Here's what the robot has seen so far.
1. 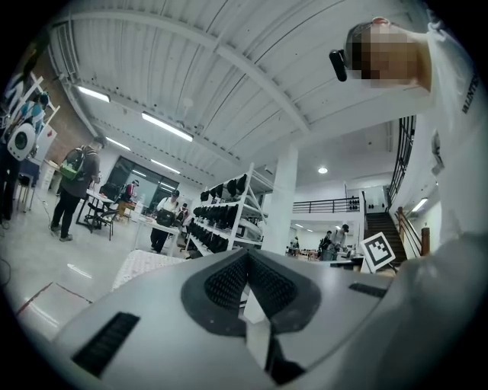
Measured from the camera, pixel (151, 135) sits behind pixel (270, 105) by 1.28 m.
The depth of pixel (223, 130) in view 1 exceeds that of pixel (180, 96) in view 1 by 0.72 m.
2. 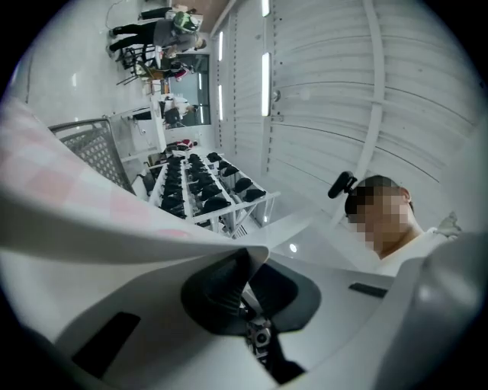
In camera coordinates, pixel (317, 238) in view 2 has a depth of 1.45 m.
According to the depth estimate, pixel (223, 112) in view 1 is 1.83 m from the camera.
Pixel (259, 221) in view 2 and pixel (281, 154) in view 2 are 1.20 m apart.
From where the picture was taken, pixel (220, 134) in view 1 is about 2.38 m away.
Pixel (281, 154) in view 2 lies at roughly 1.91 m from the camera.
